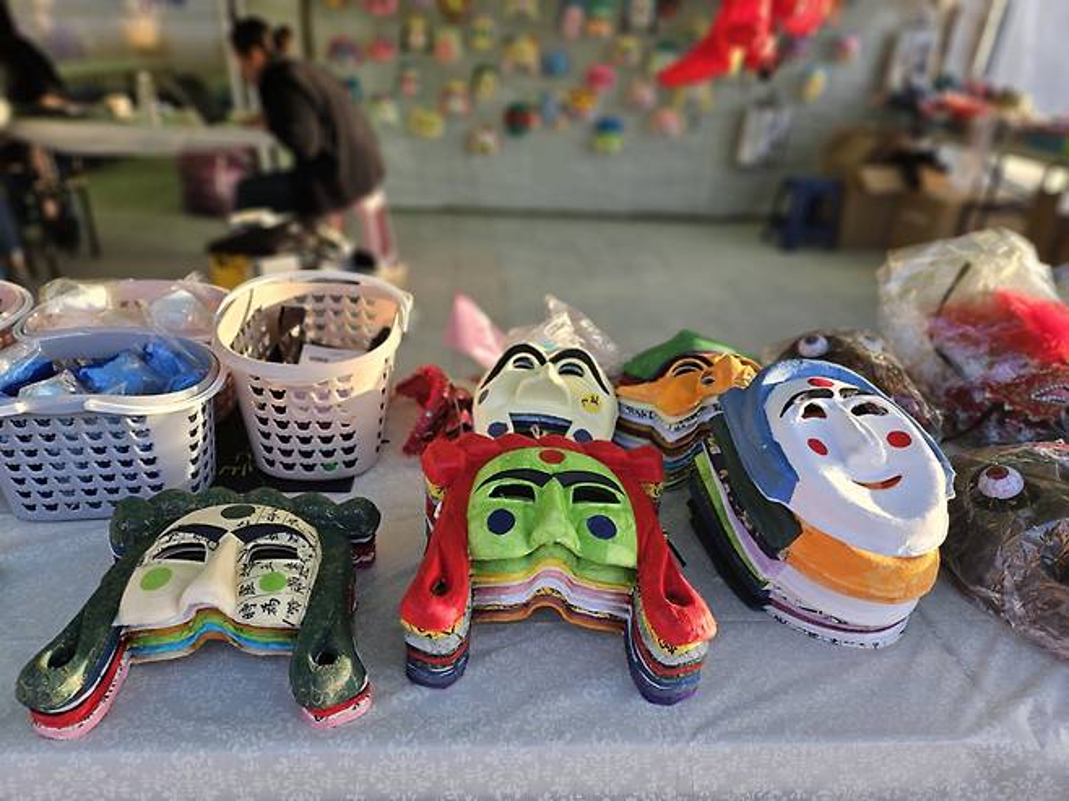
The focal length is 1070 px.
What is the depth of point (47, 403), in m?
0.956
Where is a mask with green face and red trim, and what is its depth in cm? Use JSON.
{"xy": [551, 554], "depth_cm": 90.4}
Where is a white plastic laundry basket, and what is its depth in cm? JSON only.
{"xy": [132, 301], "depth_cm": 119.5}
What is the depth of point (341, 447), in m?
1.117
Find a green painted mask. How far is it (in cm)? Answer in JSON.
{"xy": [551, 509], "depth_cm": 90.2}
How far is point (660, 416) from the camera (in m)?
1.111
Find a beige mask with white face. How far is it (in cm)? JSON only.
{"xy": [226, 569], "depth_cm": 87.8}
